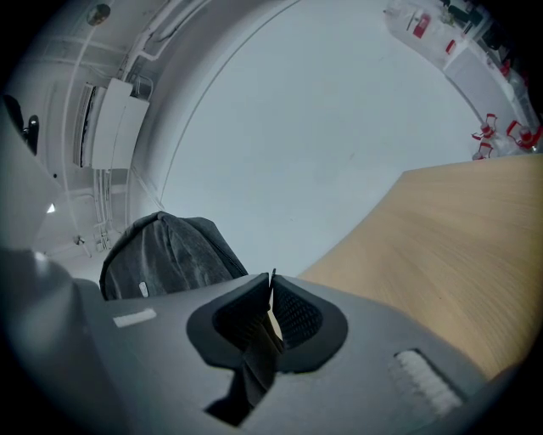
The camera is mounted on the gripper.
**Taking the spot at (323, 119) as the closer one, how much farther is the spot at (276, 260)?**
Looks like 24.9 centimetres.

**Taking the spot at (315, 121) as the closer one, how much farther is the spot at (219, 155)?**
Looks like 21.3 centimetres.

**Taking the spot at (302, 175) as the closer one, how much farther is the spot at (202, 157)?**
Looks like 17.7 centimetres.

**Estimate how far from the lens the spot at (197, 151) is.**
It's 78.4 centimetres away.

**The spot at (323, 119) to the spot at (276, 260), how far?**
I get 80.4 centimetres.

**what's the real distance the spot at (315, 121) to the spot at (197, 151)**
Estimated: 78.1 centimetres.

